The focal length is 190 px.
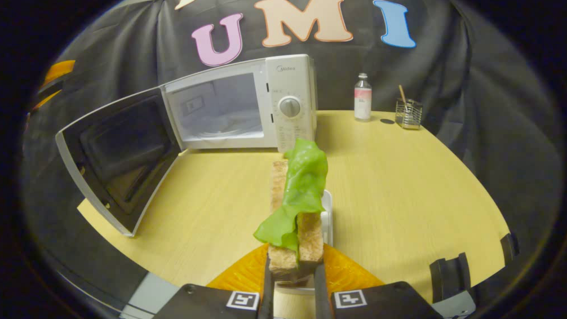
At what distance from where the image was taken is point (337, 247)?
20.7 centimetres

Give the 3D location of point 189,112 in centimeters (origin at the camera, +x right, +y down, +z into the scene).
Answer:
(-26.6, -15.4, 44.5)

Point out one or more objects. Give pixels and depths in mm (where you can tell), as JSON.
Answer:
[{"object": "microwave", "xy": [240, 103]}, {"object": "sandwich", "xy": [297, 205], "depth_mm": 109}]

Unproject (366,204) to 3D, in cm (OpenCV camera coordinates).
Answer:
(13.6, 8.2, 26.3)

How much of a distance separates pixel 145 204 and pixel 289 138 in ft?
1.268

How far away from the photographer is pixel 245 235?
24.4cm

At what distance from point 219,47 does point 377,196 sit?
0.847 metres

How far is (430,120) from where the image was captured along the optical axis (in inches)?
22.25

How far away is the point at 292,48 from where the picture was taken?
1.834 feet

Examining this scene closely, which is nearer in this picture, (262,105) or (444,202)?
(444,202)

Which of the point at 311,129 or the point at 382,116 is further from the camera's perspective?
the point at 382,116

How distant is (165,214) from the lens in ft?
0.967

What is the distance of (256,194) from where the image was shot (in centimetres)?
32.2

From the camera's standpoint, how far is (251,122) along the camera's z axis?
500mm

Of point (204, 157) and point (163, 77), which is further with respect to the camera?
point (163, 77)

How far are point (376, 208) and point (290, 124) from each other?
24.7 centimetres

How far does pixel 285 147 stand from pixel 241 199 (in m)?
0.169

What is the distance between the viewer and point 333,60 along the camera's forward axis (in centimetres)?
55.0
